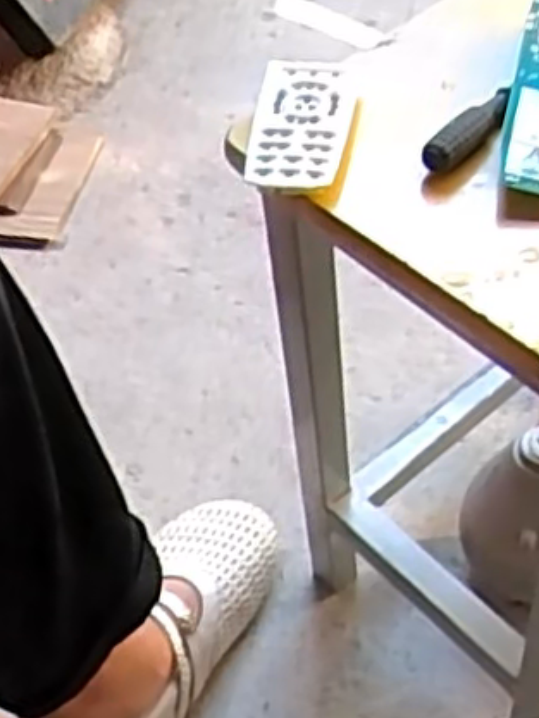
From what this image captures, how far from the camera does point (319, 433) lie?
707 millimetres

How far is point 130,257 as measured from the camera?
1.091 metres

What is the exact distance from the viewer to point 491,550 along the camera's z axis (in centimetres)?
75.0

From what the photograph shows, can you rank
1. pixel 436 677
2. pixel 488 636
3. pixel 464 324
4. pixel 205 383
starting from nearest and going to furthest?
pixel 464 324 → pixel 488 636 → pixel 436 677 → pixel 205 383

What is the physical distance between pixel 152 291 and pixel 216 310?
0.072 metres

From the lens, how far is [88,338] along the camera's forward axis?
3.381 ft

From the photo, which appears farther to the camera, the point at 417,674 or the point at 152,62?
the point at 152,62

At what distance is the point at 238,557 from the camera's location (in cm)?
80.5

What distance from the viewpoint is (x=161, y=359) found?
1007 millimetres

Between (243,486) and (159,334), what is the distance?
201 millimetres

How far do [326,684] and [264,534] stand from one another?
117mm

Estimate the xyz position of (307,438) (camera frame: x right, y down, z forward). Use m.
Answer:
(0.026, 0.053, 0.726)

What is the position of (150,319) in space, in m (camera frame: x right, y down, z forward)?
(-0.113, -0.038, 1.039)

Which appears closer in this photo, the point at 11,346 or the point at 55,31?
the point at 11,346

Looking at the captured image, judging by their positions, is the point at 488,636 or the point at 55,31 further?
the point at 55,31

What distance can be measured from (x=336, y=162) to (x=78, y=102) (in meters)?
0.836

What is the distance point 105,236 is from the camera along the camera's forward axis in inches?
43.86

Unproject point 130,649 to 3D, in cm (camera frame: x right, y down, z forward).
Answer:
(-8.8, 18.5, 69.3)

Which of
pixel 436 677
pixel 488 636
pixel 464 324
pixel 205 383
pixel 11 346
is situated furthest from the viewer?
pixel 205 383

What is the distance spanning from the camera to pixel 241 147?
49.9 cm

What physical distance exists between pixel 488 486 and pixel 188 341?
0.370m

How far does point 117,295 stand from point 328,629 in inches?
16.37

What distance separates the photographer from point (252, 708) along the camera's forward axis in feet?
2.547
